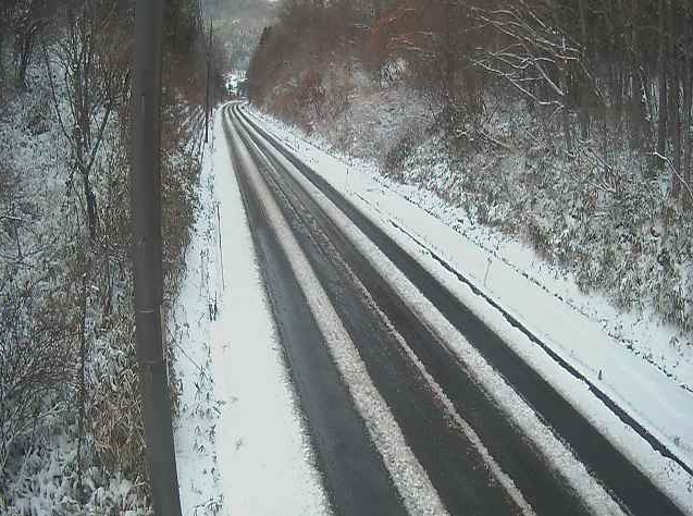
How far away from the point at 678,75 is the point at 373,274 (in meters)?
6.99

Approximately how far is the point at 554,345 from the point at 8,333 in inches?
285

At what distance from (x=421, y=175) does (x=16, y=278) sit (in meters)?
14.0

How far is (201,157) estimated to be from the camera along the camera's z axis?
27.3 m

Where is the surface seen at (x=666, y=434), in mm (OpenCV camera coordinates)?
(3528, 1950, 6289)

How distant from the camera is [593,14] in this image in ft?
44.3

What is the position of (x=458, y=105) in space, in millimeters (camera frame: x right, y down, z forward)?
(3820, -5211, 19438)

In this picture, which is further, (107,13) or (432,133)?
(432,133)

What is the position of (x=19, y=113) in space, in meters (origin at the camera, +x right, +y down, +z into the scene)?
(-10.15, -4.47, 17.67)

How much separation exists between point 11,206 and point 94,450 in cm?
764

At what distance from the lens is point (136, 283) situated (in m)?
2.90

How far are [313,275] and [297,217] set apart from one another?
4.81 metres

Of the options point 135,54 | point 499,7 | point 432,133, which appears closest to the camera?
point 135,54

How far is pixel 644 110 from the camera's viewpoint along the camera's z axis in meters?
12.6

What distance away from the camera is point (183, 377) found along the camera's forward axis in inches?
290

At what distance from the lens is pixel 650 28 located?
37.6 feet

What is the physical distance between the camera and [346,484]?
5.52 m

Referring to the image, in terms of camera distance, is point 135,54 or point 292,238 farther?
point 292,238

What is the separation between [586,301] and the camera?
988 cm

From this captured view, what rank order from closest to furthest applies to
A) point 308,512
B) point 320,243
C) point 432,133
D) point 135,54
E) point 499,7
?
point 135,54 → point 308,512 → point 320,243 → point 499,7 → point 432,133

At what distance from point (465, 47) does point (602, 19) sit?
6187mm

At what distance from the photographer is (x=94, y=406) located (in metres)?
5.92

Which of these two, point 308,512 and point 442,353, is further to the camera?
point 442,353
